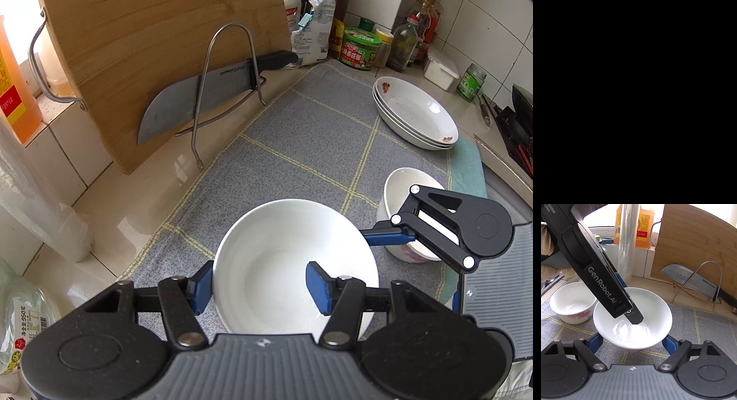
the surface at (624,213) z distance from camera ... 23 centimetres.
depth gap the surface at (592,232) vs the surface at (660,343) ... 22 centimetres.
the surface at (546,267) vs the surface at (694,300) nearer ... The surface at (546,267).
camera-to-surface at (545,259) distance ... 9 centimetres.
